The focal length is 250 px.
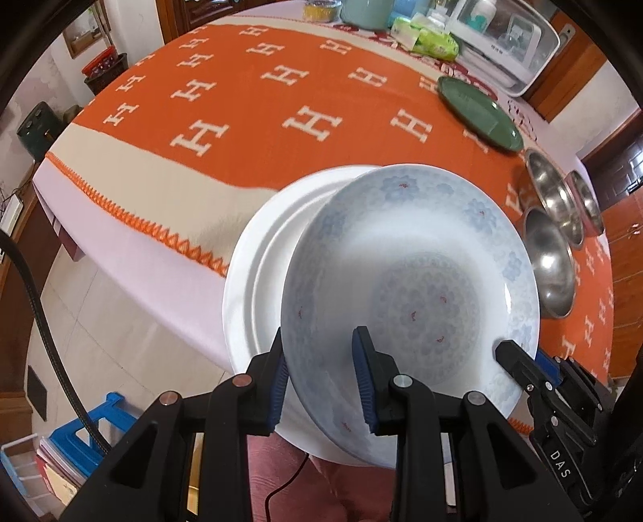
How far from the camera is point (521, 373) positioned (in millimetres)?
106

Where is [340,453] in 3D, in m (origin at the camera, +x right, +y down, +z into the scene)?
(0.014, 0.118, 0.129)

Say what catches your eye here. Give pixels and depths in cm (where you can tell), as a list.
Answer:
- blue-flowered deep plate [410,257]: 14.4 cm
- blue stool [80,434]
- green plate [478,117]: 27.6 cm
- plain white plate [253,273]: 15.0 cm

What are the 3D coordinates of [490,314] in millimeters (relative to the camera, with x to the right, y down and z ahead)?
(123, 30, 146)

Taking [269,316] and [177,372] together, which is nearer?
[269,316]

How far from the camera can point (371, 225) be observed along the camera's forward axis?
139mm

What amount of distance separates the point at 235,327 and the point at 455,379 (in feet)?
0.47

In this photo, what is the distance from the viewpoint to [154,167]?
183 mm

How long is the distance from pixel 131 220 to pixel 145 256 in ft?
0.12

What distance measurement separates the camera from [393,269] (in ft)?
0.46

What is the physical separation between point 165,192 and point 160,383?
3.005ft

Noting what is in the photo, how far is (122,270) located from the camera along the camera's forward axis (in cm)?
15.7

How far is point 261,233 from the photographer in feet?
0.52

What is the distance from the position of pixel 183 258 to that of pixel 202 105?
0.19 metres

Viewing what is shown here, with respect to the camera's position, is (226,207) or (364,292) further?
(226,207)

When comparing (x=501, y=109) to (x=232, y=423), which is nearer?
(x=232, y=423)

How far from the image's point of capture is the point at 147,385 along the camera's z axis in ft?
2.44

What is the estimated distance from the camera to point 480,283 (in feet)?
0.49
